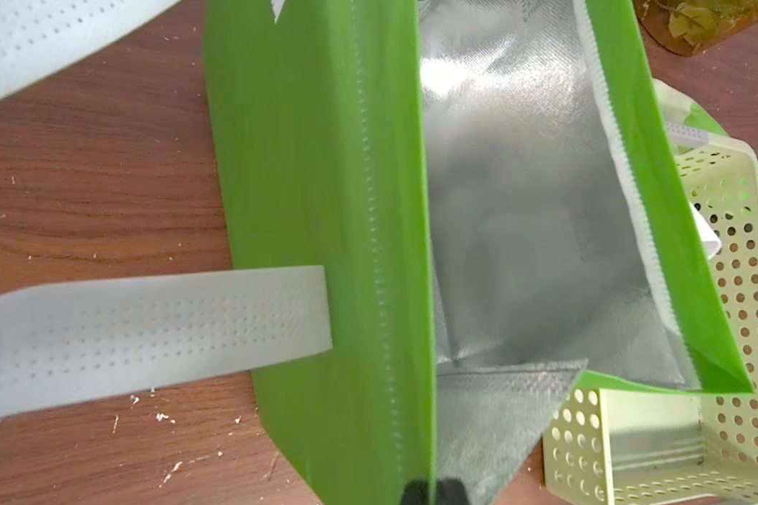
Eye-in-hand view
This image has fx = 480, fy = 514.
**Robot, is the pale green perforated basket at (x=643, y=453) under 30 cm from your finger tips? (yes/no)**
No.

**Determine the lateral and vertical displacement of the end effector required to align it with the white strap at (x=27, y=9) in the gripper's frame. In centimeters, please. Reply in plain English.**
I'd say 9.1 cm to the left and 7.7 cm up.

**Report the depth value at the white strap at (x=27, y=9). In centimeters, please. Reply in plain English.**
Roughly 11.2 cm from the viewpoint.

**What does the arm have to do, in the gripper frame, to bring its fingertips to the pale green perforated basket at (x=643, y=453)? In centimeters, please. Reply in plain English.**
In the end effector's own frame, reaching the pale green perforated basket at (x=643, y=453) takes a move of 20.5 cm to the right, 29.7 cm down and 24.0 cm forward.

